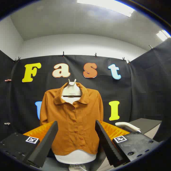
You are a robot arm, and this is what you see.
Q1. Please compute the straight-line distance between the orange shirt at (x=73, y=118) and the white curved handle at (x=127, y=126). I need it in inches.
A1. Approximately 16.4 in.

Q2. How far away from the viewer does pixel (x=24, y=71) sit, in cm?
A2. Around 87.2 cm.

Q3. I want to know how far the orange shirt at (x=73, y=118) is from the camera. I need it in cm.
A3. Roughly 44.0 cm.

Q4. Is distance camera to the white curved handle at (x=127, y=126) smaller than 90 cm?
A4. Yep.

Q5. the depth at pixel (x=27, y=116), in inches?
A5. It's about 27.7 in away.

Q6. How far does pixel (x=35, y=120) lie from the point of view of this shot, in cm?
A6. Roughly 71.7 cm.

